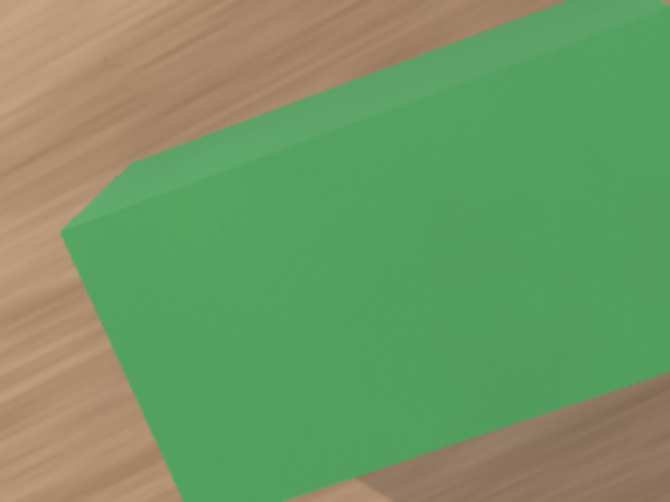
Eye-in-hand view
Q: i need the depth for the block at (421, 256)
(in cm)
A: The block at (421, 256) sits about 17.3 centimetres away.
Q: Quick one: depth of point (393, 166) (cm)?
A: 17.0 centimetres.
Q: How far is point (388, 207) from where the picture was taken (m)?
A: Estimated at 0.172 metres.
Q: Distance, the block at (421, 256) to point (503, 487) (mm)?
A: My estimate is 73 millimetres.
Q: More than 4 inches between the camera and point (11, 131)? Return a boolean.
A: True
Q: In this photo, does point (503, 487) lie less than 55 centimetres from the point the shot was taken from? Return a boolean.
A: True
